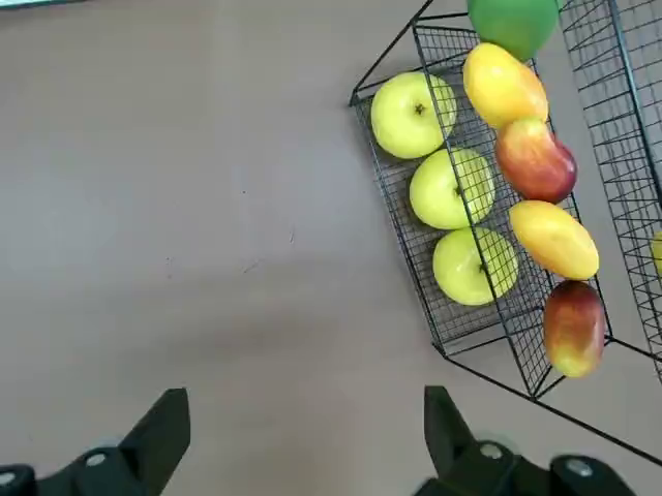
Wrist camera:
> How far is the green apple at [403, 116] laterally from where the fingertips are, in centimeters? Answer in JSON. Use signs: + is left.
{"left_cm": -9.6}
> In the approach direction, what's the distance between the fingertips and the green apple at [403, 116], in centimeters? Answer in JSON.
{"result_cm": 36.6}
